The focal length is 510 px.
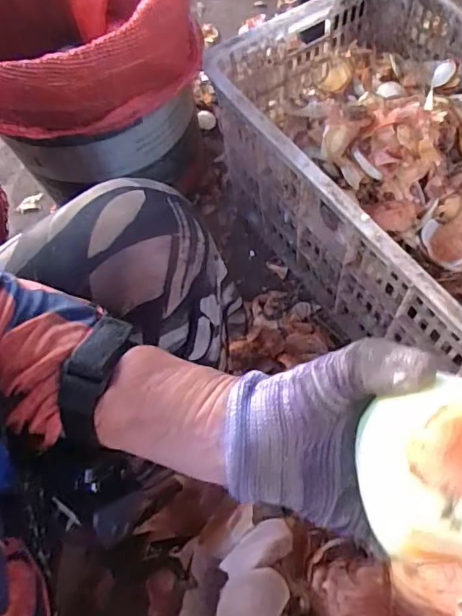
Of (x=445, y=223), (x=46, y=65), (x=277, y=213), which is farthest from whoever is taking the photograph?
(x=277, y=213)

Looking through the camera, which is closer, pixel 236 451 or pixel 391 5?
pixel 236 451

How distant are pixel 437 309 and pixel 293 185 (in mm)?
238

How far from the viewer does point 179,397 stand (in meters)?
0.297

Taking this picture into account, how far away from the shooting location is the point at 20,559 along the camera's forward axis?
372mm

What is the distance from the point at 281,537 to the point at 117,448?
0.377 m

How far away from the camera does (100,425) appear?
0.307m

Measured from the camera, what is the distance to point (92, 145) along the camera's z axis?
2.089ft

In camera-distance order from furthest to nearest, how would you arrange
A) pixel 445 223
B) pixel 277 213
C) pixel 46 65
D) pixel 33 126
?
1. pixel 277 213
2. pixel 445 223
3. pixel 33 126
4. pixel 46 65

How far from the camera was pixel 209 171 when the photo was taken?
85.4cm

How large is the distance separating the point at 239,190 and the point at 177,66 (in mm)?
266

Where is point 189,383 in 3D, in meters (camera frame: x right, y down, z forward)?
(-0.022, 0.039, 0.299)

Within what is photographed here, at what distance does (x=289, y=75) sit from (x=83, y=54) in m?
0.330

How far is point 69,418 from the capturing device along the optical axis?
310mm

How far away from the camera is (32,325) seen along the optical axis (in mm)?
316

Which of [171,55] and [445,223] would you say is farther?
[445,223]

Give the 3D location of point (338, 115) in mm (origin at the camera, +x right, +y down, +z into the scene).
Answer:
(143, -258, 634)

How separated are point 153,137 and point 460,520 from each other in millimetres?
581

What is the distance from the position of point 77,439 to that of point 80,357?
0.051 metres

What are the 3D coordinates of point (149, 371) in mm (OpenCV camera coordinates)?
(-45, 33, 305)

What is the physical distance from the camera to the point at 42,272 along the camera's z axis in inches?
14.25

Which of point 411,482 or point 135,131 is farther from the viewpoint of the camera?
point 135,131

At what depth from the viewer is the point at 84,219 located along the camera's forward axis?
1.186ft
